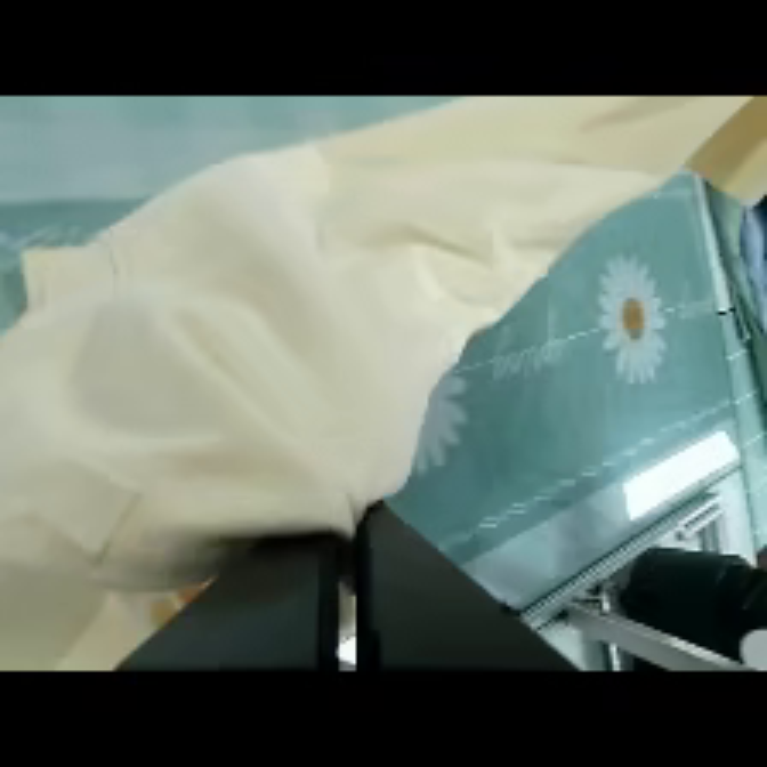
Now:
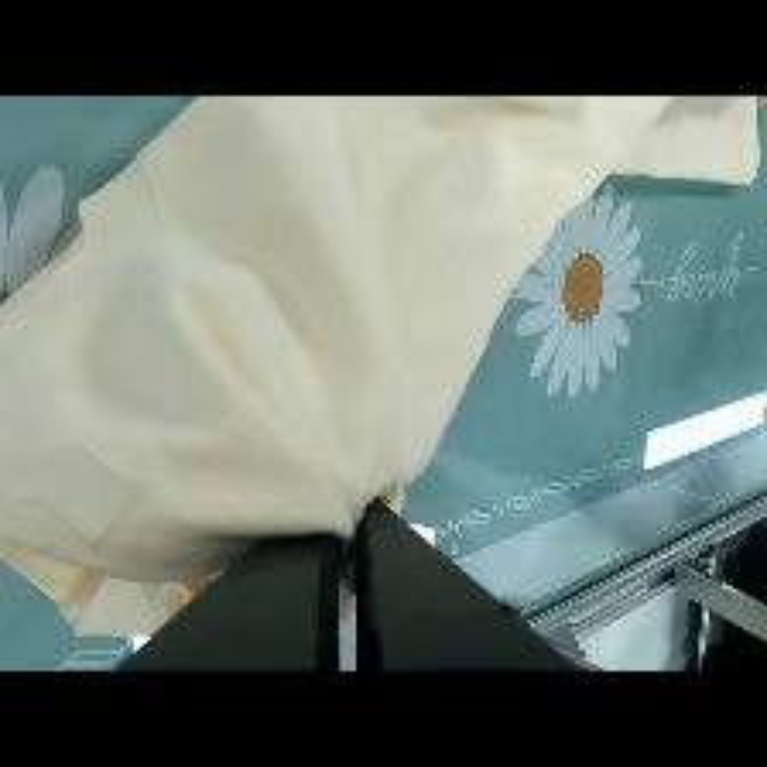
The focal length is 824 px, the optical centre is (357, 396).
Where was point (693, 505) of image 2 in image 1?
[575, 553]
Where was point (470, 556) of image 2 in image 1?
hidden
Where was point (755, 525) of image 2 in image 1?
[640, 562]
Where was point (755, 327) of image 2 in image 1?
[600, 387]
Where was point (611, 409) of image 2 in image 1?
[467, 481]
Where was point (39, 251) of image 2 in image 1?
out of view
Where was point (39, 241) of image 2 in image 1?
out of view
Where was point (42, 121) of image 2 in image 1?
out of view
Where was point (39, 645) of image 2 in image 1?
out of view
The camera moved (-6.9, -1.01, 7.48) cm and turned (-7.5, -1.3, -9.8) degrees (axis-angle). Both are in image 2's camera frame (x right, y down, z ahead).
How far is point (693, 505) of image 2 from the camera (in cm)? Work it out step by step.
Match in image 1: (575, 553)
Lens distortion: small
Without the rotation = (575, 553) rotated by (7.5, 1.3, 9.8) degrees = (570, 480)
Shift in x = 570 − 693 = -123 px
Pixels from centre = 570 − 357 = 213 px
Depth = (focal length × move right − pixels from centre × move ahead) ÷ shift = (824 × (-6.9) − 213 × 7.48) ÷ (-123) = (-5685.6 − 1593.24) ÷ (-123) = -7278.84 ÷ (-123) = 59.2 cm
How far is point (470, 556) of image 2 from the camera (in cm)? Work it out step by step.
Match in image 1: hidden, so can't triangulate
Depth by eye ≈ 42.9 cm
